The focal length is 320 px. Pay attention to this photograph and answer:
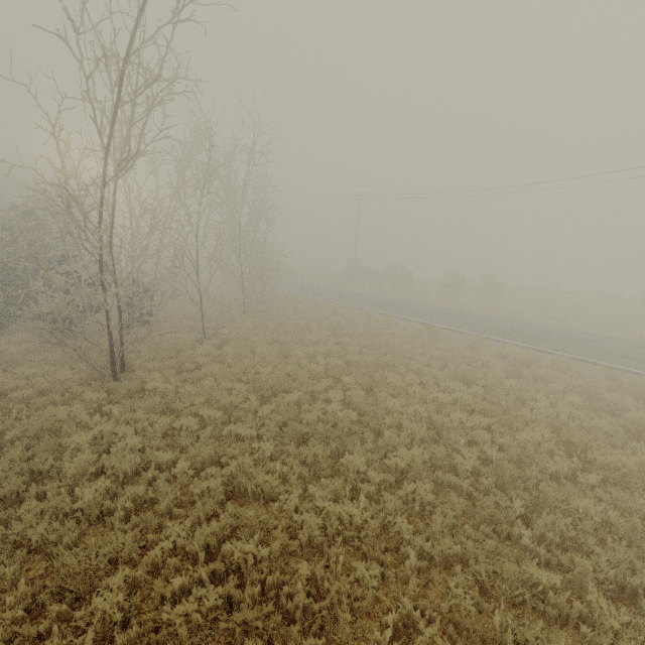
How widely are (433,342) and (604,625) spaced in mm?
13585

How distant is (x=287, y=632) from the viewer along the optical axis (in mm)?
3992

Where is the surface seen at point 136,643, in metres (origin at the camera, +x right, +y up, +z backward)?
(-2.28, -3.94, -3.96)

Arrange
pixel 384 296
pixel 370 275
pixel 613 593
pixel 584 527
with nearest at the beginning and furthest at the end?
pixel 613 593 → pixel 584 527 → pixel 384 296 → pixel 370 275

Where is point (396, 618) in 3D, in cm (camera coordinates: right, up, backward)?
(97, -386, -421)

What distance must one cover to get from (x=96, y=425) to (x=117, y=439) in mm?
1100

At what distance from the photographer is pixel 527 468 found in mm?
7367

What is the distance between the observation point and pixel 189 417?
26.5ft

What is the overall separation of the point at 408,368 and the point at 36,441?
12.0 m

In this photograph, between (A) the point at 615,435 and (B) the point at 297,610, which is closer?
(B) the point at 297,610

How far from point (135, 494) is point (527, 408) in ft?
33.6

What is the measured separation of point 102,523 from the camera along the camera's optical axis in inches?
225

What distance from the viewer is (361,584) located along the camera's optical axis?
15.3 feet

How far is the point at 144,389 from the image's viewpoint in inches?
421

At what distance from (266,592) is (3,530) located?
4335 mm

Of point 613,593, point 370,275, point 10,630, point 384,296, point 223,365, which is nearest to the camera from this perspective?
point 10,630

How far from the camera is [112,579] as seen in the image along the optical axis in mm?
4406

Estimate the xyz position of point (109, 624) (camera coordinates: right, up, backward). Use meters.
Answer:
(-2.72, -3.85, -4.11)

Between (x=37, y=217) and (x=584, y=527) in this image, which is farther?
(x=37, y=217)

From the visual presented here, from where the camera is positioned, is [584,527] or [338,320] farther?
[338,320]

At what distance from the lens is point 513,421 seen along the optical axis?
896cm

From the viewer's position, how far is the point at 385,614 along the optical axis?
444cm
